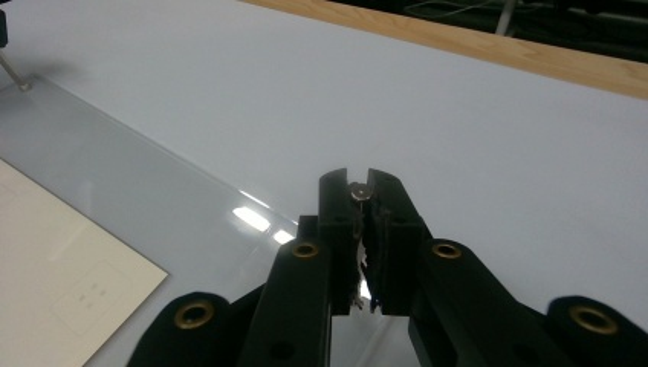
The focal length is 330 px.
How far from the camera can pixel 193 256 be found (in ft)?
0.515

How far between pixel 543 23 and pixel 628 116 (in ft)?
5.651

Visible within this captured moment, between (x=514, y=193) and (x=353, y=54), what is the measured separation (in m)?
0.168

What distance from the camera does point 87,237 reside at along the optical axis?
6.58 inches

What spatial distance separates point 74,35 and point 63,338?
12.86 inches

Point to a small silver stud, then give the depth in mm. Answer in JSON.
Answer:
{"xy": [362, 190], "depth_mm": 99}

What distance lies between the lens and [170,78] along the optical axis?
26.7 centimetres

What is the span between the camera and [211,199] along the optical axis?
0.588 feet

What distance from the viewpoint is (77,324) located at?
0.453 feet

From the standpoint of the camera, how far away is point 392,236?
7.6cm

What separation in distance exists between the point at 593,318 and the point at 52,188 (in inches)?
9.66

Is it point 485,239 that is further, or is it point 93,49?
point 93,49

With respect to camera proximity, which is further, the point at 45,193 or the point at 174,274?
the point at 45,193

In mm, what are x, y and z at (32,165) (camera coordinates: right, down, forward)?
(-181, -11, 206)

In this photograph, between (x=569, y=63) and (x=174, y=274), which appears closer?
(x=174, y=274)

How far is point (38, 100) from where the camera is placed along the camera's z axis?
0.256 m

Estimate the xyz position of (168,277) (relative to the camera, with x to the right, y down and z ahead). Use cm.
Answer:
(-7.0, 4.3, 15.0)

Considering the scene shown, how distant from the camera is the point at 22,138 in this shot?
0.738 ft
